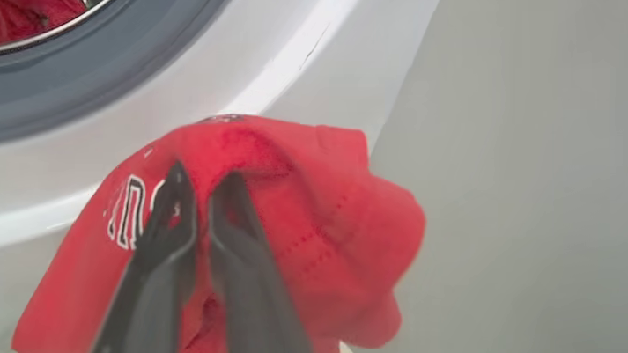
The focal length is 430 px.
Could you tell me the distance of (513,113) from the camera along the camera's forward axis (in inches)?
31.53

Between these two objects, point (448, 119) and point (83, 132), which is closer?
point (83, 132)

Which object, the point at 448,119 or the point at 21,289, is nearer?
the point at 21,289

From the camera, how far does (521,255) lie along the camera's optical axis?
0.625 meters

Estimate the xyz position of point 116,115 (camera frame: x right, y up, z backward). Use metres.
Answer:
(-0.130, 0.040, -0.268)

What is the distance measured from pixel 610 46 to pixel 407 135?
1.756ft

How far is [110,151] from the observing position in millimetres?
289

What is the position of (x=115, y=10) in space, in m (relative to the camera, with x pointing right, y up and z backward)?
(-0.133, 0.113, -0.269)

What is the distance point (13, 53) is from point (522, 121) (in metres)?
0.756

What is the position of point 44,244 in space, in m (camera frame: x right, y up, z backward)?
(-0.197, -0.052, -0.291)

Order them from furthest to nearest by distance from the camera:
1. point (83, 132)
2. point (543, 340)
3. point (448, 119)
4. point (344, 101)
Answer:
1. point (448, 119)
2. point (543, 340)
3. point (344, 101)
4. point (83, 132)

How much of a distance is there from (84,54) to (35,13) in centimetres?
13.8

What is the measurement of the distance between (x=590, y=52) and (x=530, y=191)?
0.432 metres

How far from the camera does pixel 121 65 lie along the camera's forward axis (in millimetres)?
240

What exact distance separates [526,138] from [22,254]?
0.732m

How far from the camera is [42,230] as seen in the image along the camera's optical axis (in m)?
0.281

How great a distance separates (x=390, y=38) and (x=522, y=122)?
52.8cm

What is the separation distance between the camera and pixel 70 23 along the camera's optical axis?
0.914ft

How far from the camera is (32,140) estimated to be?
9.64 inches

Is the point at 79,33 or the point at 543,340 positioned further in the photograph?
the point at 543,340

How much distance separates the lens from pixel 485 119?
0.783 metres

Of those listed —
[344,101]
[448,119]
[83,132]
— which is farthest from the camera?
[448,119]

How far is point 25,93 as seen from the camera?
0.228 m
